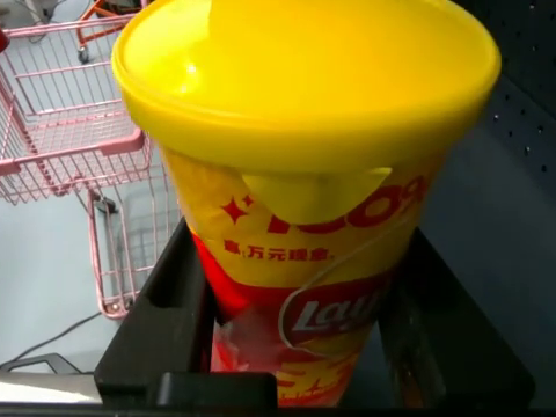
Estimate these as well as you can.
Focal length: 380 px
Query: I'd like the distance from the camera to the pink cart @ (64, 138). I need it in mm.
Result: ~1049 millimetres.
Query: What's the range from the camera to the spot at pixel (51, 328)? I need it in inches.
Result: ~45.1 inches.
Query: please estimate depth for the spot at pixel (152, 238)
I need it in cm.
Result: ~136.2 centimetres.
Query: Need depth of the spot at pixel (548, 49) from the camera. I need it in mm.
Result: ~316 millimetres.
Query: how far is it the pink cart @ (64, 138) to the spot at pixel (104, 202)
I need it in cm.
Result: ~40.4 centimetres.
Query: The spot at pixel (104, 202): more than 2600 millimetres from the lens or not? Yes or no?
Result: No.
